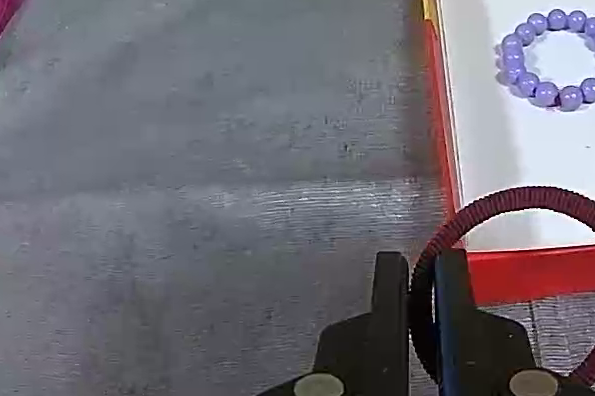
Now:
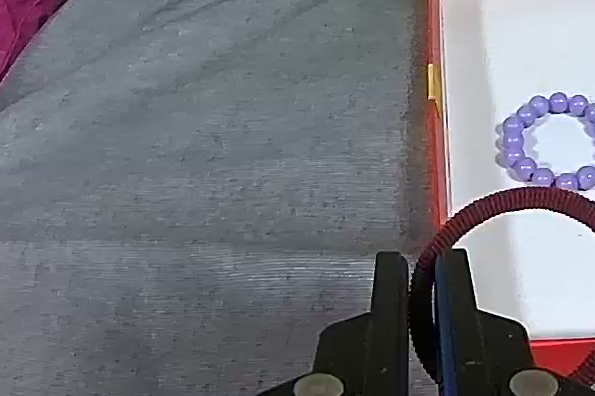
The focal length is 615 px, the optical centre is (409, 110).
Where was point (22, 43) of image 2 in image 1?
[10, 10]
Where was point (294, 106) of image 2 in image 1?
[286, 43]
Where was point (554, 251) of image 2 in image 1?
[561, 165]
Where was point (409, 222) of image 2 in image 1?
[411, 147]
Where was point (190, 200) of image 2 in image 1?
[185, 143]
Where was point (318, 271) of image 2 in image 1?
[320, 201]
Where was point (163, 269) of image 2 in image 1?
[161, 214]
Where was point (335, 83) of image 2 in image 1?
[326, 18]
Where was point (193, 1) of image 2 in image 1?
out of view
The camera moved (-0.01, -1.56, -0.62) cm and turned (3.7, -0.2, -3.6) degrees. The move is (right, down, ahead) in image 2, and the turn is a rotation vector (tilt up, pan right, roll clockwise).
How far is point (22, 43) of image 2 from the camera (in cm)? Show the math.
In image 1: (10, 10)
Lens distortion: too large to triangulate
Depth ≈ 37.5 cm
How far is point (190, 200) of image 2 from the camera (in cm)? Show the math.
In image 1: (185, 143)
Lens distortion: too large to triangulate
Depth ≈ 26.2 cm
